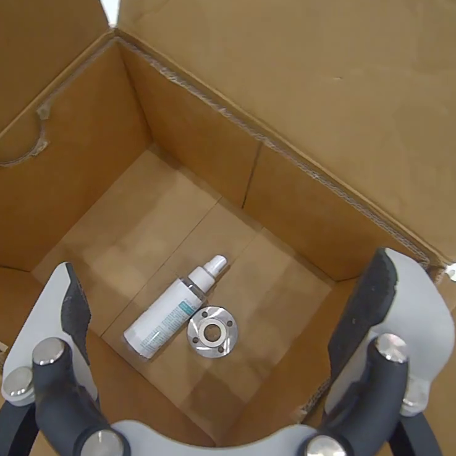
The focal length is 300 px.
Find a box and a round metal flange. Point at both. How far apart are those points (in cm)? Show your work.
Box: pixel (293, 109), depth: about 18.6 cm
Round metal flange: pixel (211, 329), depth: about 32.6 cm
Gap across the image: about 18.4 cm
Depth gap = 32.6 - 18.6 = 14.0 cm
Total distance = sqrt(gap across the image^2 + depth gap^2) = sqrt(18.4^2 + 14.0^2) = 23.1 cm
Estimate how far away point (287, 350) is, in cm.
32.6
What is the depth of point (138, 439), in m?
0.061
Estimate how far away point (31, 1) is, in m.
0.164
